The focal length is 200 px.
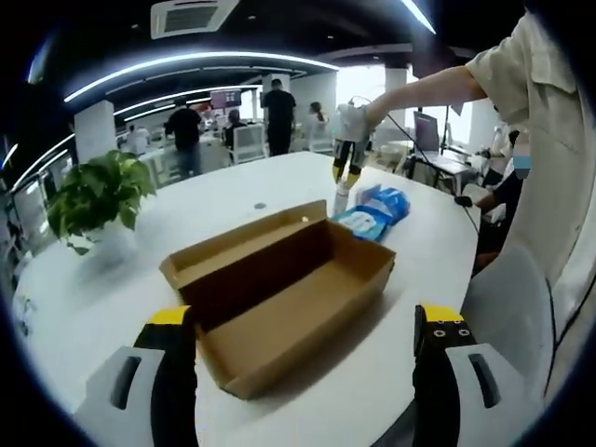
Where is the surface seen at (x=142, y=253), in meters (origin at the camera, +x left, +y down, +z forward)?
(0.446, 0.087, 0.395)

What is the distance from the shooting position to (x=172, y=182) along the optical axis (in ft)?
8.166

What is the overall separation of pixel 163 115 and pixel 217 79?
80.48 inches

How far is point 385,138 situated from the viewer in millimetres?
4351

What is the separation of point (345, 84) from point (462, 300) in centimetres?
598.8

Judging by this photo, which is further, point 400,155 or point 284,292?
point 400,155

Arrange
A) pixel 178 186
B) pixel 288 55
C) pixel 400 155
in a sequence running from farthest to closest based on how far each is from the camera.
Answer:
pixel 288 55 → pixel 400 155 → pixel 178 186

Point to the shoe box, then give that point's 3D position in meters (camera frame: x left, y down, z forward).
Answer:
(278, 292), at (0.046, 0.124, 0.326)

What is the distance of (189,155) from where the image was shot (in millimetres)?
2314

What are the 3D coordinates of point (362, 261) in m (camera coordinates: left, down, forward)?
(-0.102, 0.070, 0.337)

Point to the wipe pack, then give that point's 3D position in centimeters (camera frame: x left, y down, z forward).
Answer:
(374, 213), at (-18.6, -2.2, 50.5)

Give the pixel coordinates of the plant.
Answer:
(97, 196)

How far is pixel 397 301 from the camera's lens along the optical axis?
0.990 ft

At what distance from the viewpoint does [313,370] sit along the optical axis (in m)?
0.209

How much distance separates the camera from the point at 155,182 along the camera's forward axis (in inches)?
92.77

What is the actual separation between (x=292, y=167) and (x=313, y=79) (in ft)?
19.394

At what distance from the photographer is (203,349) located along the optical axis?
15.7 cm

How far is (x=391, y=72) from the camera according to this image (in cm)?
356.9

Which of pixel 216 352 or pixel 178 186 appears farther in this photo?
pixel 178 186

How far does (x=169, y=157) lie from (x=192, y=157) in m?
0.382
